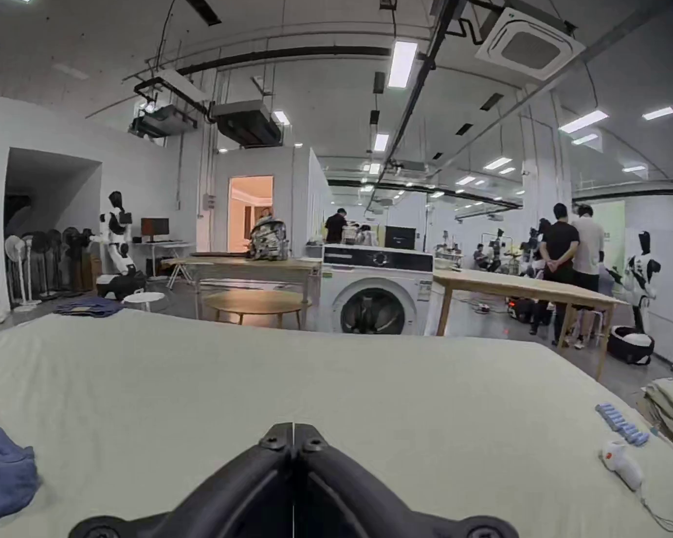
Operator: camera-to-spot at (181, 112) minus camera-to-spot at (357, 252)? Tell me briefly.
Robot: by 10.4 feet
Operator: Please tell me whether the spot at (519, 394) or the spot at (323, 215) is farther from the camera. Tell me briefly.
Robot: It's the spot at (323, 215).
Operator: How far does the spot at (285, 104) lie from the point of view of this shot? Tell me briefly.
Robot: Estimated at 24.8 feet.
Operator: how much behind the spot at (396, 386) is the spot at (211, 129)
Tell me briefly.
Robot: The spot at (211, 129) is farther by 17.2 feet.
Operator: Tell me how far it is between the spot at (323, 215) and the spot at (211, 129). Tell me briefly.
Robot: 13.5 feet
